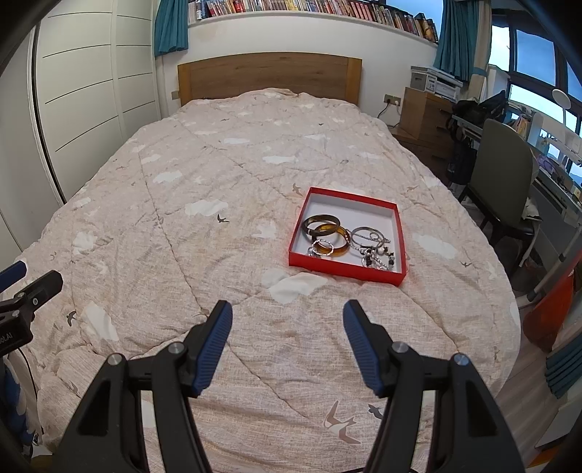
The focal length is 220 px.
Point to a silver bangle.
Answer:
[365, 234]

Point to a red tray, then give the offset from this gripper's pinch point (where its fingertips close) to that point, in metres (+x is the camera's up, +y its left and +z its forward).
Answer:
[344, 271], offset (-0.007, -0.091, 0.226)

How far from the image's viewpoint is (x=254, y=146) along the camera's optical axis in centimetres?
78.9

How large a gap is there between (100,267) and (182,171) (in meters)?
0.401

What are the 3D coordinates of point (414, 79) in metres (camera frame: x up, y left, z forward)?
(1.449, -1.106, 1.305)

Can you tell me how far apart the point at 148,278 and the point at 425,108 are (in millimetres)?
1960

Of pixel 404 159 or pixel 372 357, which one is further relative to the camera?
pixel 404 159

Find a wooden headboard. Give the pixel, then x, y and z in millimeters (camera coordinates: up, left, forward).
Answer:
(269, 74), at (1399, 152, 1436)

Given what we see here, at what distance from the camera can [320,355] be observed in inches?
10.44

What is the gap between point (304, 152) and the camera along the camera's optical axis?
2.493 ft

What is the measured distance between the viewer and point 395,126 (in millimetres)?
1717

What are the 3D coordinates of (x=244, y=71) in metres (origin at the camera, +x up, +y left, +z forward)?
(1.440, 0.361, 1.410)

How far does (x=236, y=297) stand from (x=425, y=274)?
1.099 ft

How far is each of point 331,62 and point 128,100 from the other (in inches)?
64.63

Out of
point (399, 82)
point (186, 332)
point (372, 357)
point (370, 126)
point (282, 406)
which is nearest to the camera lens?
point (372, 357)

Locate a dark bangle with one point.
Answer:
[320,221]

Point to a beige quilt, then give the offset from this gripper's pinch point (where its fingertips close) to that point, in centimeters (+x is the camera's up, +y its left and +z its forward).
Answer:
(226, 189), offset (17.8, 16.0, 41.8)

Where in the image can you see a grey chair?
[503, 174]

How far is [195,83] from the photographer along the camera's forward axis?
1.453 meters

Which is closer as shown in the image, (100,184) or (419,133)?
(100,184)

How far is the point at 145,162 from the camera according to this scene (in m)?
0.721

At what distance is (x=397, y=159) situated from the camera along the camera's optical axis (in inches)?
28.95

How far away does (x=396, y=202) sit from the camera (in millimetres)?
532
